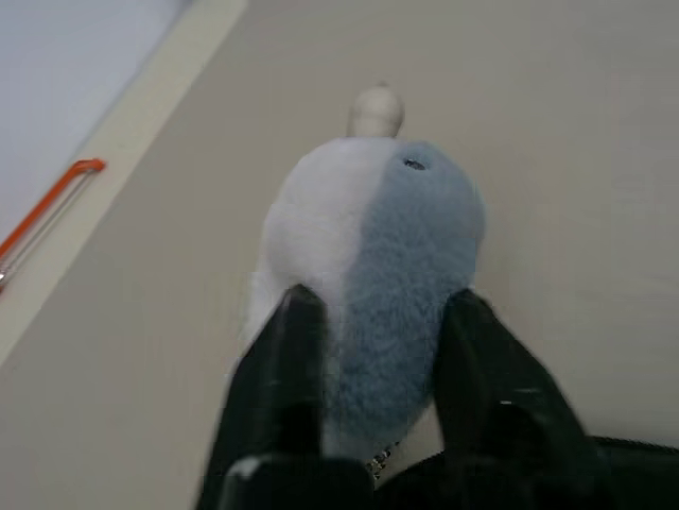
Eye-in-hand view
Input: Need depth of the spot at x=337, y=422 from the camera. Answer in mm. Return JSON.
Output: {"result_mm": 81}
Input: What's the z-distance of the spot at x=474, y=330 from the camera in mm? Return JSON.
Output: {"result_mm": 75}
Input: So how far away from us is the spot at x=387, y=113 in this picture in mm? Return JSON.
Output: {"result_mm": 114}
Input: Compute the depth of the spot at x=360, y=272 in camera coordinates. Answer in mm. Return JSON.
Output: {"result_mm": 85}
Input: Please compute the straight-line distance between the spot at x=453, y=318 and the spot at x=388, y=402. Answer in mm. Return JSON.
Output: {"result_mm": 21}
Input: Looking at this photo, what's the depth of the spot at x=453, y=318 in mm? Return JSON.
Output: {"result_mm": 80}
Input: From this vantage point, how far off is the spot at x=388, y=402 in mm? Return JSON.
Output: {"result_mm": 82}
